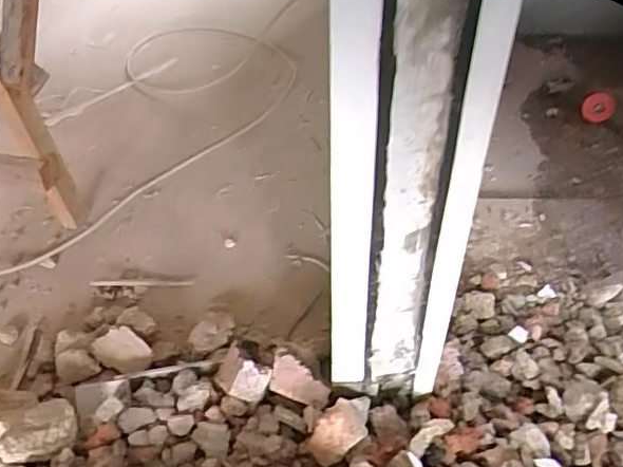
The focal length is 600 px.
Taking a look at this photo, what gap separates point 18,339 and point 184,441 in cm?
41.0

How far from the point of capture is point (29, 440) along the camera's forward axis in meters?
0.844

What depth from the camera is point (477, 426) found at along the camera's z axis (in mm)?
894

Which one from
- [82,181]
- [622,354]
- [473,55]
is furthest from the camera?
[82,181]

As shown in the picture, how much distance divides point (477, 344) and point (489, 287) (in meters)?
0.146

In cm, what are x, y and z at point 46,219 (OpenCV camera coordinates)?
(-58.0, -3.1, 130.2)

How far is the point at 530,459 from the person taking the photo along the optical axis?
2.813ft

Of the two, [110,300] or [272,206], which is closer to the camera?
[110,300]

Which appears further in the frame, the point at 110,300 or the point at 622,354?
the point at 110,300

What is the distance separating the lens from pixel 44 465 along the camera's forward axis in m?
0.843

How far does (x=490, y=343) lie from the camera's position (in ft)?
3.447

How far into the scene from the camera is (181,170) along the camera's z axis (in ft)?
4.539

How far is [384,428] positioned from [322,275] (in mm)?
362

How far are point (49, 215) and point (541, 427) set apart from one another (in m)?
1.052

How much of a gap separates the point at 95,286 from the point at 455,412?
70.6cm

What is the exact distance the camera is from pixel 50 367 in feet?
3.379

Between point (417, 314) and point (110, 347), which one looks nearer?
point (417, 314)

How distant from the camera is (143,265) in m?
1.216

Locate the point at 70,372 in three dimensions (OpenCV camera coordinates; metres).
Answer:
(-0.407, 0.234, 1.004)

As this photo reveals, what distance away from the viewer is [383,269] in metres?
0.708

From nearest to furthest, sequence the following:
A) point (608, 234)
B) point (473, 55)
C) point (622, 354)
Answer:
point (473, 55)
point (622, 354)
point (608, 234)

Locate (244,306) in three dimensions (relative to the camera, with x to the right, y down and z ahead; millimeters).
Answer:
(-128, 140, 1135)

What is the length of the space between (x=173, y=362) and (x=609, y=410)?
27.18 inches
